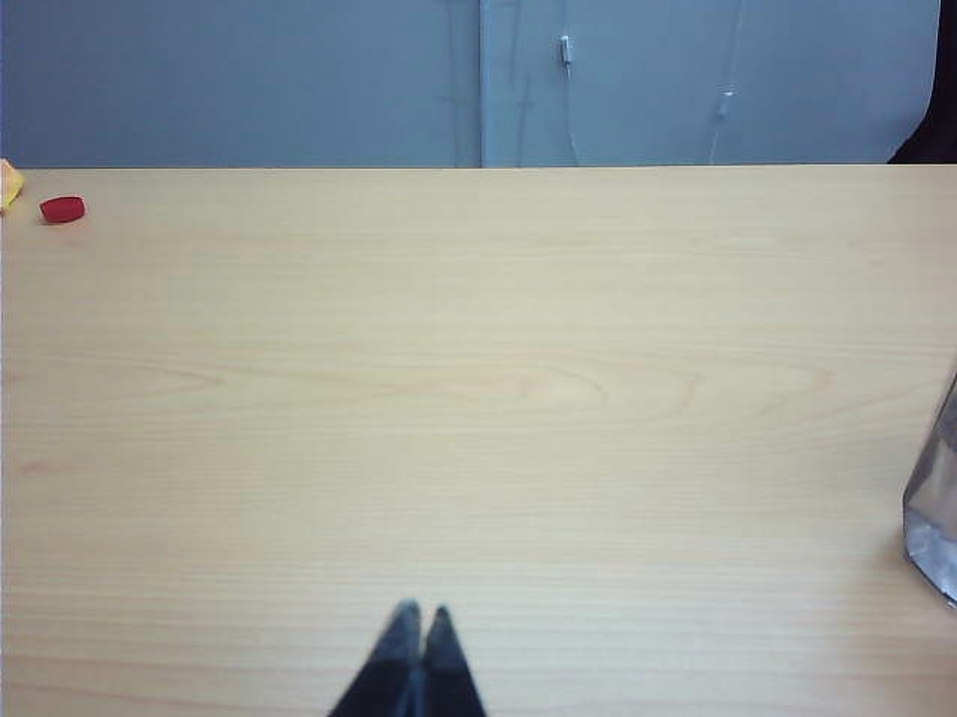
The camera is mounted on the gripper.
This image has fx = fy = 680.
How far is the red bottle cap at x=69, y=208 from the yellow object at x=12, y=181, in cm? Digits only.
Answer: 9.8
